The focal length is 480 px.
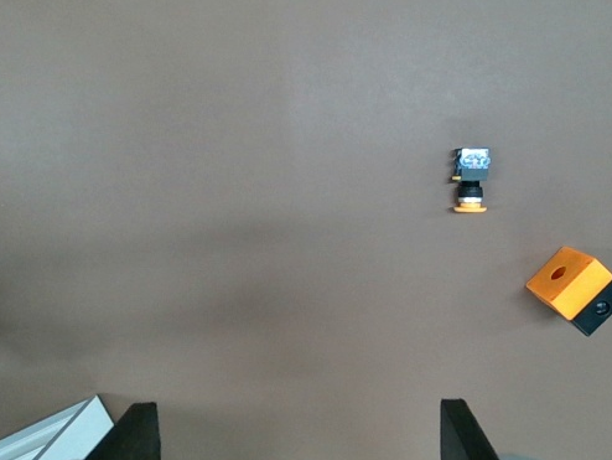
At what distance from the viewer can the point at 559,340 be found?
620 millimetres

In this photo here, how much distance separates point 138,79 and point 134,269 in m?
0.235

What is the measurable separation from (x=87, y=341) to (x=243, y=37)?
1.436 feet

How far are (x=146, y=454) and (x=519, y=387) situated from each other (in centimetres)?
61.4

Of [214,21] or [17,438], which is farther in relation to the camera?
[17,438]

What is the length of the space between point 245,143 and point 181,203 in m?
0.111

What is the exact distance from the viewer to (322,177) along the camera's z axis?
23.50 inches

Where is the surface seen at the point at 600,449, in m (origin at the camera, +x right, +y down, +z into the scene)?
(0.414, 0.309, 0.645)

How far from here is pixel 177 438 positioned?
663 millimetres

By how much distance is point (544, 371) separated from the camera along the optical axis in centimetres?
62.8

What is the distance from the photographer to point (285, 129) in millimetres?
589

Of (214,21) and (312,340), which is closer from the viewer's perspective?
(214,21)

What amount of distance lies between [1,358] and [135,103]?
38.5 centimetres

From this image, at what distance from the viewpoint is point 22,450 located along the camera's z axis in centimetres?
59.2

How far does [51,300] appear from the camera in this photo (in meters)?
0.636

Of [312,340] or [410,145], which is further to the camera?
[312,340]

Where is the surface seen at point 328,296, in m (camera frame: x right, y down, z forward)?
(0.030, 0.087, 0.622)

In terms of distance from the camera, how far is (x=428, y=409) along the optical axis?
25.34 inches

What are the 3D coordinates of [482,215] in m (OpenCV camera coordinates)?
(0.224, -0.019, 0.596)

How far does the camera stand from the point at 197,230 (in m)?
0.614

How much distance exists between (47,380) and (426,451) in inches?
20.70
